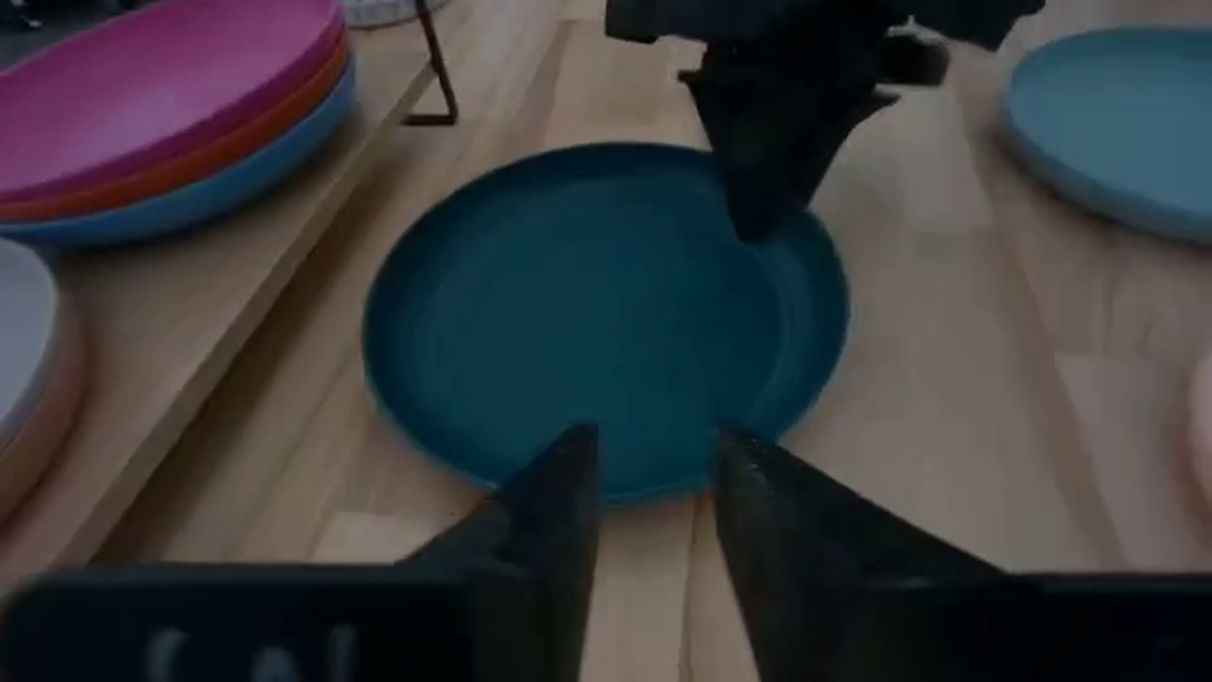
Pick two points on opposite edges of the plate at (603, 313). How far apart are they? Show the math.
Actual span ≈ 19.7 cm
Opposite edges: (364, 323), (847, 323)
Span in the image = 847 − 364 = 483 px
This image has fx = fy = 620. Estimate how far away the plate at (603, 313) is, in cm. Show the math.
Distance = focal length × actual span ÷ span in the image = 620 × 19.7 ÷ 483 = 25.3 cm
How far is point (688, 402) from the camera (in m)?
0.243
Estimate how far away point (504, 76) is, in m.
0.442
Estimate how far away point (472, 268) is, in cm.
29.7
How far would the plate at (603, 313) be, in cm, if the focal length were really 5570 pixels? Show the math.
Distance = focal length × actual span ÷ span in the image = 5570 × 19.7 ÷ 483 = 227.2 cm
